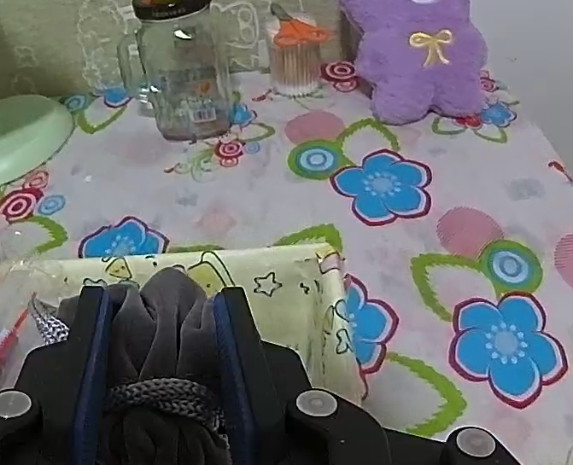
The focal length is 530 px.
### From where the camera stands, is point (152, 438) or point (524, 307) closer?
point (152, 438)

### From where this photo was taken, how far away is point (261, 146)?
49 centimeters

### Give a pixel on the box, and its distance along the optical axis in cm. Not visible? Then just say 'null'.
(324, 270), 24 centimeters

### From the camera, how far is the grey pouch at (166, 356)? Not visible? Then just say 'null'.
12 centimeters

